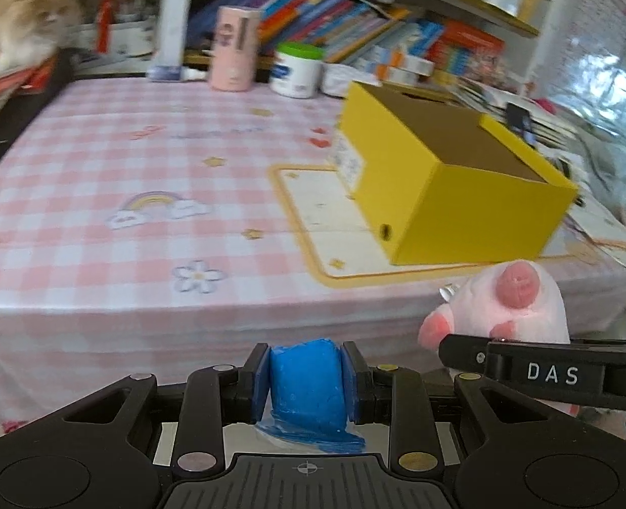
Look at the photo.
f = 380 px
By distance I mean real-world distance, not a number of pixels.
**Question:** Between pixel 589,60 and pixel 516,36, how far is it?
**Answer:** 76.2 cm

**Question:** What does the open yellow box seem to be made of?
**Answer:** Cardboard

**Question:** Say the depth of pixel 183,135.
**Answer:** 49.1 cm

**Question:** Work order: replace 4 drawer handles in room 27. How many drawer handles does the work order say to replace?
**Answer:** The work order says to replace 4 drawer handles.

**Question:** Taking depth into account, what's the distance between the blue block at pixel 305,384 and pixel 74,264?
**Answer:** 26.0 cm

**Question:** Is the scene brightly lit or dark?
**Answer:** Bright

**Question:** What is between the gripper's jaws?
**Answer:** A soft-looking blue packet or lump

